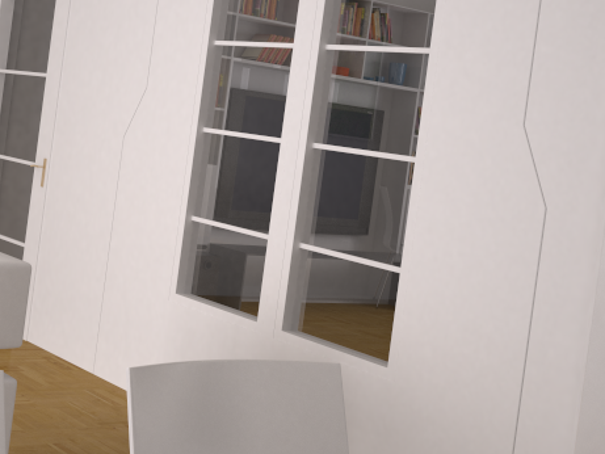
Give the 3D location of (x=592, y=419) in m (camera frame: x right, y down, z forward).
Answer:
(0.83, 0.55, 3.52)

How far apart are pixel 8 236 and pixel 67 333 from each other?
1.56 metres

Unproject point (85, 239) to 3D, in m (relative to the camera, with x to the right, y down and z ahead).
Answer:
(-1.12, 0.07, 5.99)

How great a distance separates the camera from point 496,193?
402 centimetres

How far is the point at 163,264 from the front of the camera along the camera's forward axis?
5.45 meters

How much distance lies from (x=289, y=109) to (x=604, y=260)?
1.71 meters

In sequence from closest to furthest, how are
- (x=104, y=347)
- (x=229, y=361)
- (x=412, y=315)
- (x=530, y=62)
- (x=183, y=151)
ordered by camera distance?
(x=229, y=361), (x=530, y=62), (x=412, y=315), (x=183, y=151), (x=104, y=347)

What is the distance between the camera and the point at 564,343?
380cm

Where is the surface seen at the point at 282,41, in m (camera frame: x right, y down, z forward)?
(-0.08, -0.79, 4.95)

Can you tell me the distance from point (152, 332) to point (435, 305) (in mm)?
1750

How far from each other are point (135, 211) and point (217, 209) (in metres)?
0.59

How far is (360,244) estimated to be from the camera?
4.55 m

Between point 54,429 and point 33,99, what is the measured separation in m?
3.15

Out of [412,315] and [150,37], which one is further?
[150,37]

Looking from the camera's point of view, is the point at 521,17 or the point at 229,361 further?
the point at 521,17

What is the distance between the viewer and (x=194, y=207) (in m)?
5.36

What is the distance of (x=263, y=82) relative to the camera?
5.04 m

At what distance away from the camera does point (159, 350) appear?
5441mm

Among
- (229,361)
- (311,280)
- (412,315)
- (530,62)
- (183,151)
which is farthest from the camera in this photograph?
(183,151)

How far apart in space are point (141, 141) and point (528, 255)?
236cm

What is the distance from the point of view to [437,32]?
4.24 meters

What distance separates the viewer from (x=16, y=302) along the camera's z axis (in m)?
3.43

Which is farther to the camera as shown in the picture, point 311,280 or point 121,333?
point 121,333
